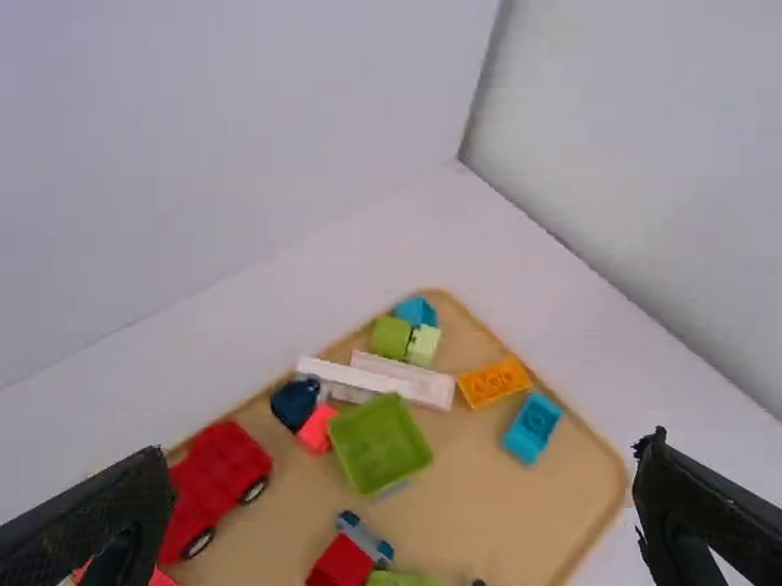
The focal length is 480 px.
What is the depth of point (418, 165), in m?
0.594
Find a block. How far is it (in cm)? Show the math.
Location: (392, 332)
Edge pixels: (384, 356), (395, 318)
Size in the image = √((395 - 384)² + (356 - 318)²) = 40 px
True size ≈ 3.7 cm
Depth = focal length × true size / size in the image = 480 × 3.7 / 40 = 44.4 cm
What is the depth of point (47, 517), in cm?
6.5
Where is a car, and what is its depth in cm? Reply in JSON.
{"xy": [224, 473], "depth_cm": 34.6}
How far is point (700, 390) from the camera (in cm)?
48.9
